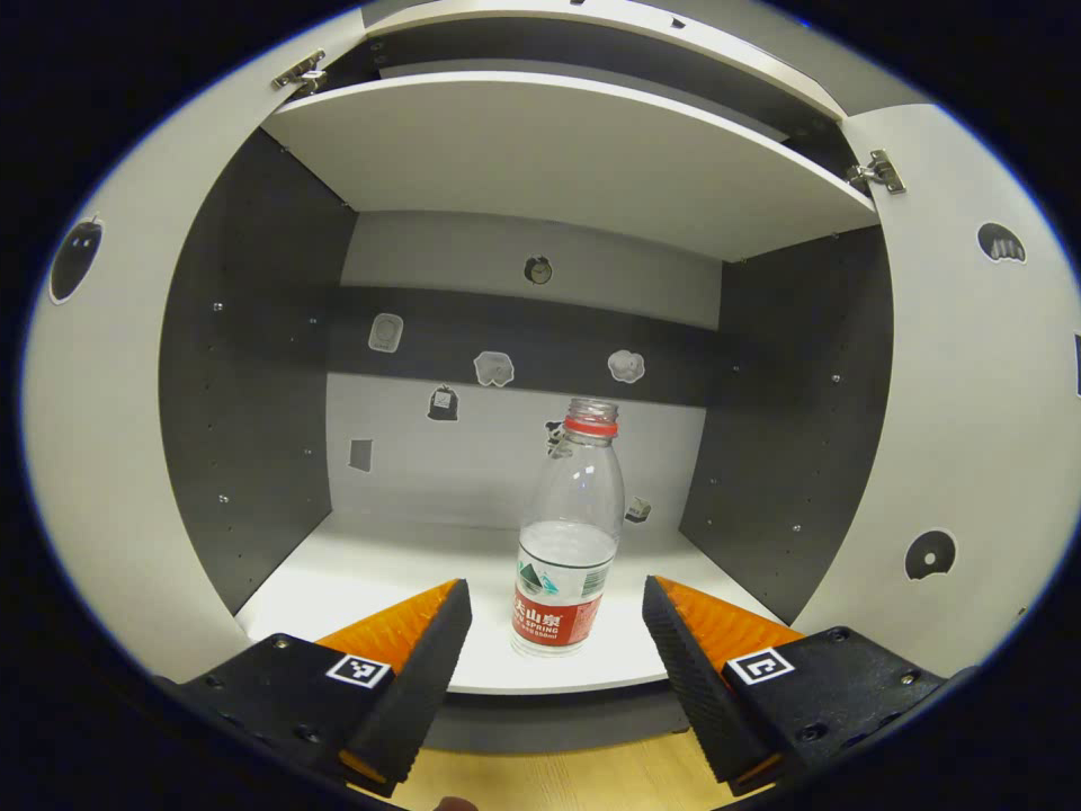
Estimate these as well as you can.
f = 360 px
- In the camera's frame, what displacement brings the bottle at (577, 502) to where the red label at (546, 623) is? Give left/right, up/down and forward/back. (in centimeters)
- left 1.8 cm, down 10.0 cm, forward 0.7 cm
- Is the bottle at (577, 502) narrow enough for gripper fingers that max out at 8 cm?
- yep
